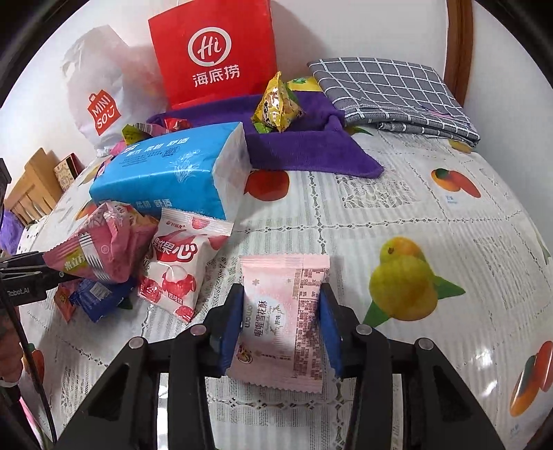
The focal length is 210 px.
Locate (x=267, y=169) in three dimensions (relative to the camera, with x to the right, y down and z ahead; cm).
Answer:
(-1.5, -6.9, 21.7)

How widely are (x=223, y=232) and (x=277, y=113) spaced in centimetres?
13.9

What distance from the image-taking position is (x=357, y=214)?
6.60 inches

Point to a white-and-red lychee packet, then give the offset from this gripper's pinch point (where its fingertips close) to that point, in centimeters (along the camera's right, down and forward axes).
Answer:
[180, 263], offset (-6.7, -1.8, -0.3)

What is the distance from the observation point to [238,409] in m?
0.083

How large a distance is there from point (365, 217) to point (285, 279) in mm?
91

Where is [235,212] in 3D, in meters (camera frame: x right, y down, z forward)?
(-0.039, -0.019, 0.175)

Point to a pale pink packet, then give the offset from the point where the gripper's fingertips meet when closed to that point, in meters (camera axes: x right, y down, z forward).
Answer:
[276,277], offset (-0.004, -0.013, -0.013)

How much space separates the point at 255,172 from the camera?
0.216 metres

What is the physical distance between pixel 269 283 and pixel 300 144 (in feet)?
0.475

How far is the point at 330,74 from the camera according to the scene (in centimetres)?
32.1

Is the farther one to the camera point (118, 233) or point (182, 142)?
point (182, 142)

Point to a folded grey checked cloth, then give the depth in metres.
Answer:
(390,89), 0.310 metres

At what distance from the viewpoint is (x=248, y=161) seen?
20.9 centimetres

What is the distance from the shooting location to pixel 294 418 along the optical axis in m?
0.079

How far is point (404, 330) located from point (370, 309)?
0.086 feet

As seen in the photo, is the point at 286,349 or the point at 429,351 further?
the point at 286,349

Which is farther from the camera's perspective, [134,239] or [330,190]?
[330,190]

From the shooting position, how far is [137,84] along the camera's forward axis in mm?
280

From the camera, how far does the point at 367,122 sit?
267mm
